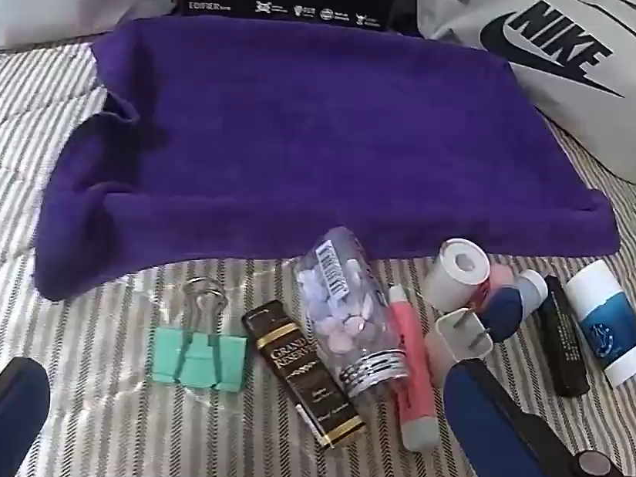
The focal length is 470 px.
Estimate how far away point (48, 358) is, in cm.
21.2
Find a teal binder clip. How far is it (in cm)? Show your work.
Pixel: (193, 353)
Endpoints: (157, 328), (242, 337)
Size in pixels = √((242 − 157)² + (337 − 328)²) = 85 px
Physical size ≈ 3.9 cm
Depth = focal length × physical size ÷ size in pixels = 470 × 3.9 ÷ 85 = 21.6 cm
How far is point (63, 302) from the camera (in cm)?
23.2
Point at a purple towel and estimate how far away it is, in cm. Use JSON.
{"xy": [236, 138], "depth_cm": 31.6}
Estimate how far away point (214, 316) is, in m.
0.235
